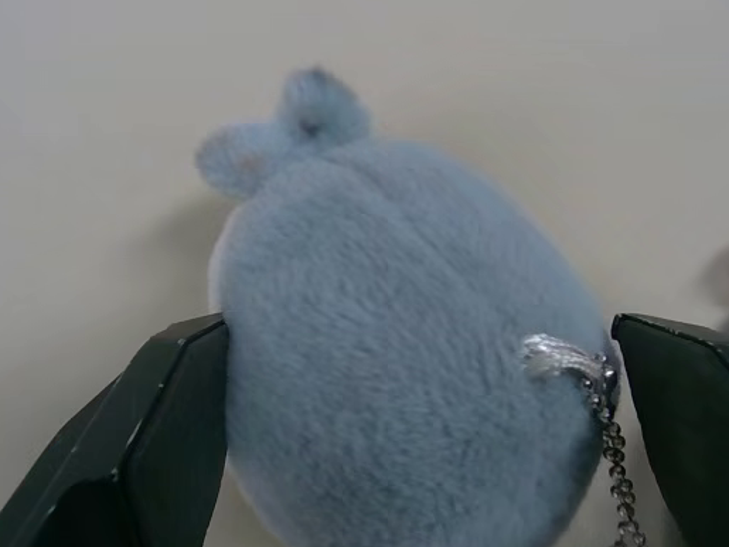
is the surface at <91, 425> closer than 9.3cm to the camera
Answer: yes
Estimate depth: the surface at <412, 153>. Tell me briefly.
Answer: The range from the camera to the surface at <412, 153> is 9.9cm.
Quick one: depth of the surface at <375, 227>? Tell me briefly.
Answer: The camera is separated from the surface at <375, 227> by 9.0cm.
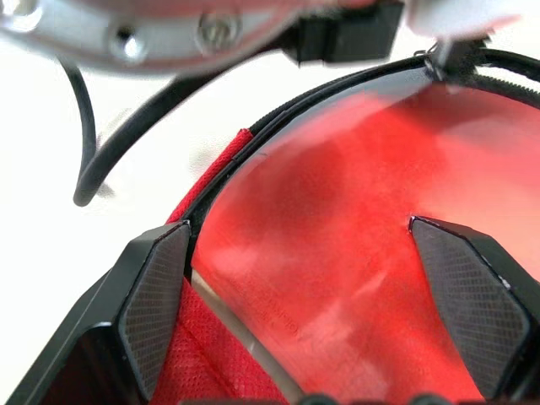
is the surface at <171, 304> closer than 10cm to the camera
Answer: yes
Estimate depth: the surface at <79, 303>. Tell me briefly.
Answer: The range from the camera to the surface at <79, 303> is 6.2cm.
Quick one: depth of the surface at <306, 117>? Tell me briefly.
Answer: The camera is separated from the surface at <306, 117> by 12.1cm.
